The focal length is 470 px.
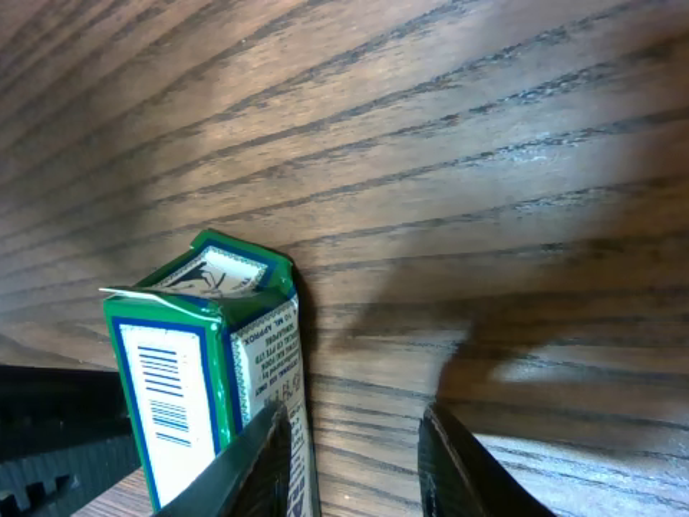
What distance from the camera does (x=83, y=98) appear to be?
0.390 feet

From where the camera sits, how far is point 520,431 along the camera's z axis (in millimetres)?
92

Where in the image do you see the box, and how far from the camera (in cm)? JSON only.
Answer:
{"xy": [205, 365], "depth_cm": 8.3}

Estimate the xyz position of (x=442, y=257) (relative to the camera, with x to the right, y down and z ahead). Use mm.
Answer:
(18, 0, 87)

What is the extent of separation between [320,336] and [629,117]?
0.074 m

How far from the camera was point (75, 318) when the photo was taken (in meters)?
0.158

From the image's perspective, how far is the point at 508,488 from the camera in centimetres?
6.0

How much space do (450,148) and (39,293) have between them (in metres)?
0.154

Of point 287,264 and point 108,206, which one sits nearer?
point 287,264

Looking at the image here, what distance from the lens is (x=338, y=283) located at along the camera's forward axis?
0.330 ft

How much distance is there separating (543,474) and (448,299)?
4.1cm

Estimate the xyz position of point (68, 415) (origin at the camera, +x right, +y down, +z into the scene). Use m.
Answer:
(-0.060, 0.034, 0.102)

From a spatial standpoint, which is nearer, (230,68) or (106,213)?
(230,68)

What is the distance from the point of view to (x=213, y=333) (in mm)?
81

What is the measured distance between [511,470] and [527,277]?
0.142 feet

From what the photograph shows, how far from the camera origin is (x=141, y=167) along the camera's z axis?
0.118 meters

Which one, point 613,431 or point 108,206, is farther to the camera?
point 108,206

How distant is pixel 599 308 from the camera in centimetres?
7.7
